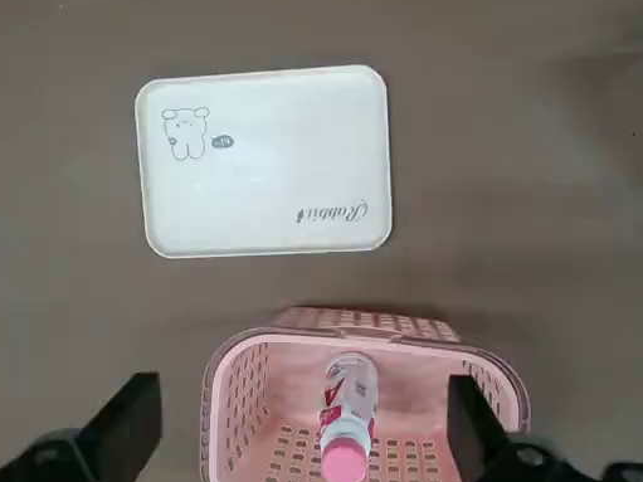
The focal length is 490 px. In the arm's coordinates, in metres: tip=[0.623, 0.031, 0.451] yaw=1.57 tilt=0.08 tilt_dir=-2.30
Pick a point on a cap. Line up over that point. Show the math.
Cap: at (344, 465)
Spot straight below the gripper: (355, 238)
Gap right in the picture ≈ -0.003 m
Gap up in the picture ≈ -0.175 m
Picture right, in the arm's axes = (cos(yaw), sin(yaw)) = (cos(1.57), sin(1.57)) = (0.001, 1.000)
Picture up, in the arm's axes = (-sin(yaw), cos(yaw)) = (-1.000, 0.001)
Move = gap right · picture right + gap up · picture up = -0.003 · (0.001, 1.000) + (-0.175) · (-1.000, 0.001) = (0.175, -0.003) m
Goal = tip + move = (0.623, 0.031) + (0.175, -0.003) = (0.798, 0.028) m
Length of the move = √(0.175² + (-0.003)²) = 0.175 m
Already lined up (within 0.02 m)? 0.175 ≥ 0.02, so no
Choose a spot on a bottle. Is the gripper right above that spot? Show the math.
Bottle: at (351, 376)
Spot straight below the gripper: (355, 238)
Gap right in the picture ≈ -0.001 m
Gap up in the picture ≈ -0.144 m
Picture right, in the arm's axes = (cos(yaw), sin(yaw)) = (cos(1.57), sin(1.57)) = (0.001, 1.000)
Picture up, in the arm's axes = (-sin(yaw), cos(yaw)) = (-1.000, 0.001)
Move = gap right · picture right + gap up · picture up = -0.001 · (0.001, 1.000) + (-0.144) · (-1.000, 0.001) = (0.144, -0.001) m
Goal = tip + move = (0.623, 0.031) + (0.144, -0.001) = (0.767, 0.030) m
Length of the move = √(0.144² + (-0.001)²) = 0.144 m
Lined up (within 0.02 m)? 0.144 ≥ 0.02, so no
